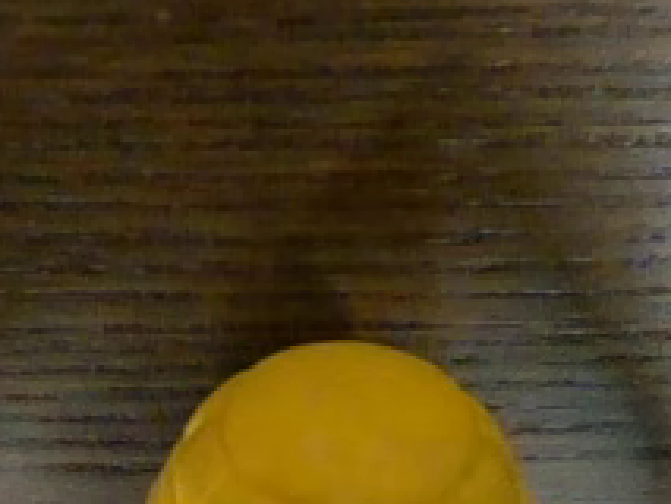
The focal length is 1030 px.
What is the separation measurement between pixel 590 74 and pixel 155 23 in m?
0.029

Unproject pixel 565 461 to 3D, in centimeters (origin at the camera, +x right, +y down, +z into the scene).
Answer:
(1.9, 1.8, 8.5)

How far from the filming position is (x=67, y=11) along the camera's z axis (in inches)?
2.66

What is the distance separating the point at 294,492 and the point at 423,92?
3.0 centimetres

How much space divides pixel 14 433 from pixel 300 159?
0.032m

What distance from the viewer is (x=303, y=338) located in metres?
0.078

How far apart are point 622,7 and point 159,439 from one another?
47 mm

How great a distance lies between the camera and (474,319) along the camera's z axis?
3.09 inches

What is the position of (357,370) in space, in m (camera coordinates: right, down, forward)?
(0.001, 0.007, 0.061)

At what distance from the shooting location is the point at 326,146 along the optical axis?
72mm

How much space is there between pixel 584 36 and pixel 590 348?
0.024m

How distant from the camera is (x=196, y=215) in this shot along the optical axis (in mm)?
74

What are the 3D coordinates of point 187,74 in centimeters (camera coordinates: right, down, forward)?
(-1.0, -1.2, 7.0)

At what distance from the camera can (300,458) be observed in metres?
0.057

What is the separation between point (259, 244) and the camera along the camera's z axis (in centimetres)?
7.6

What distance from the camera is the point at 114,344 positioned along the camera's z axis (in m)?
0.078

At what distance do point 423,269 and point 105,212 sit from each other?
0.077 ft

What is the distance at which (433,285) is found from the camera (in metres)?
0.077
